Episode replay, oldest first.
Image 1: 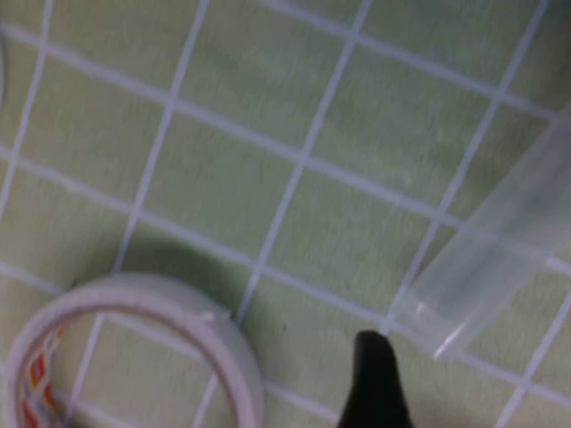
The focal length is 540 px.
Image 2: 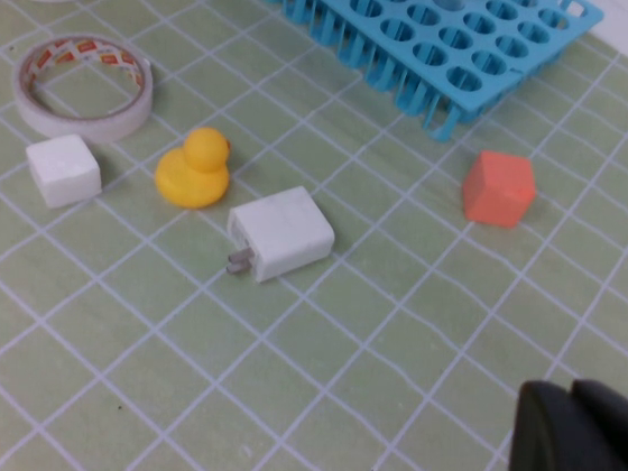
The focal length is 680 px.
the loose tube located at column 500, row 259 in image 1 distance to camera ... 181 mm.
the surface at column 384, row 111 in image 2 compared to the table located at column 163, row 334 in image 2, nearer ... The table located at column 163, row 334 in image 2.
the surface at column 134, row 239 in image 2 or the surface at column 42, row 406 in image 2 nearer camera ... The surface at column 42, row 406 in image 2.
